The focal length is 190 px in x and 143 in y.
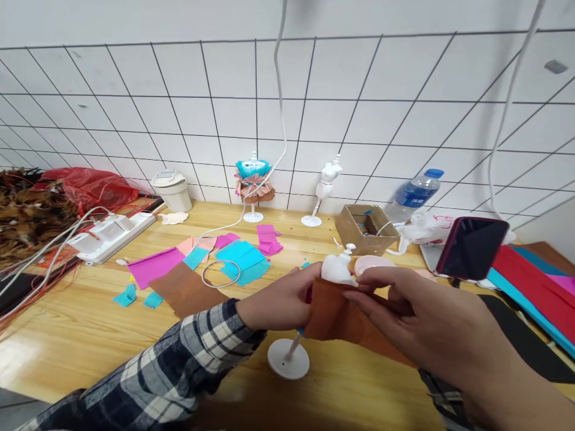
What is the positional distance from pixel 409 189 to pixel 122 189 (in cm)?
84.2

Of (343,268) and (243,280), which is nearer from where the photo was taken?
(343,268)

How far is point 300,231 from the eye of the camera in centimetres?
55.6

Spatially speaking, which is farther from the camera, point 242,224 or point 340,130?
point 242,224

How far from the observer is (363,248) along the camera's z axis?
0.459m

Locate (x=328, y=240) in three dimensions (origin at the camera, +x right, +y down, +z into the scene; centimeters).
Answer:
(11.1, 9.3, 53.8)

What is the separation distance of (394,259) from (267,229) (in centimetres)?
34.2

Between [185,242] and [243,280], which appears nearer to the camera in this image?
[243,280]

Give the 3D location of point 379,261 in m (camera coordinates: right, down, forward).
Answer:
(0.204, 0.139, 0.452)

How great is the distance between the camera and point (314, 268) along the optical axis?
0.235 meters

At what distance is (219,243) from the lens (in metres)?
0.473

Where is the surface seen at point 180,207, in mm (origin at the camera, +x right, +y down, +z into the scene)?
(-338, -35, 549)

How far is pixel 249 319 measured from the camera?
0.185m

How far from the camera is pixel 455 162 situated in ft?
1.554

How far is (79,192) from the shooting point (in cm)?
46.0

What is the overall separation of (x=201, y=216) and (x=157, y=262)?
21.9cm

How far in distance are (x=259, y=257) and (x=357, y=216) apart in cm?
33.7

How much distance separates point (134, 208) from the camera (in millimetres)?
551

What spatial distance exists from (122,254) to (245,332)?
0.433 meters

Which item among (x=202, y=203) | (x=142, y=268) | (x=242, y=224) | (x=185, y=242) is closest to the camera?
(x=142, y=268)

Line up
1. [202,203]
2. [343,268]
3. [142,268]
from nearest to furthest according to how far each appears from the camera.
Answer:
[343,268] → [142,268] → [202,203]

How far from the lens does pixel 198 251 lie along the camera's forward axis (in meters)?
0.442

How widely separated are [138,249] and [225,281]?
0.258 meters
